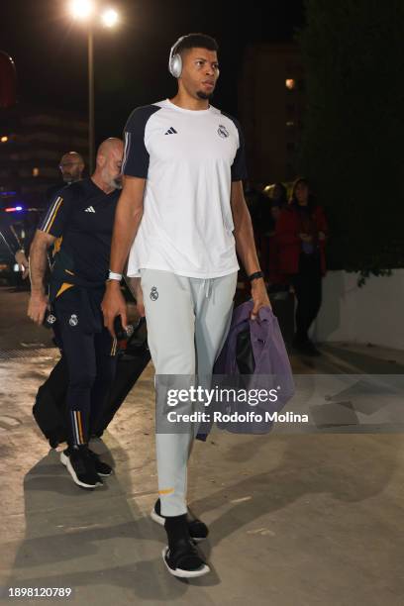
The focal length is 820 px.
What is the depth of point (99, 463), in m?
4.605
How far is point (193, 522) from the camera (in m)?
3.621
